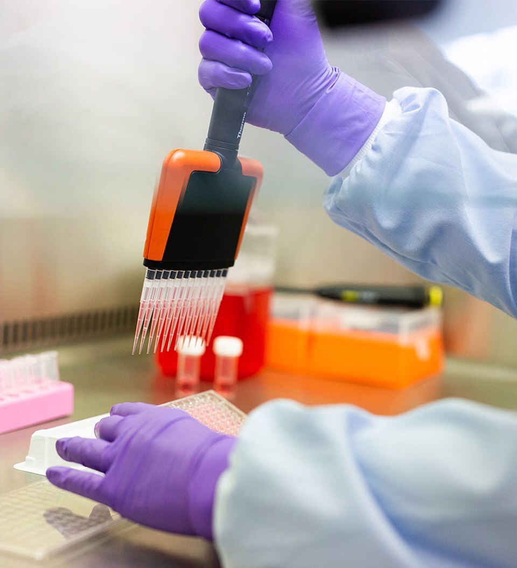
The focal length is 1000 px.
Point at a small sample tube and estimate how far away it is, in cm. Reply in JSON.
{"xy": [226, 364], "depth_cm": 95.2}
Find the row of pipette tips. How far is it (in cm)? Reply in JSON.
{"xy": [178, 306], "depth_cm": 73.2}
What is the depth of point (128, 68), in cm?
91.3
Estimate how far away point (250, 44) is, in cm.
71.5
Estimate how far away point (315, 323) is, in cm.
106.3
